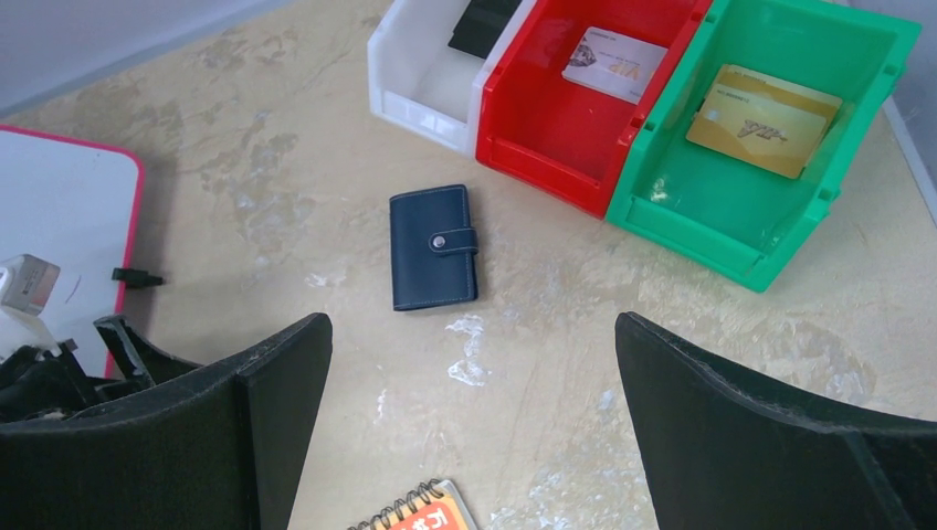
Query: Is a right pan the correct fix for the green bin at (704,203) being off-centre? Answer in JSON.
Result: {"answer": "yes"}
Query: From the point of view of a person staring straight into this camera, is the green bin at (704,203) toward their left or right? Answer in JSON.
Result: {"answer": "left"}
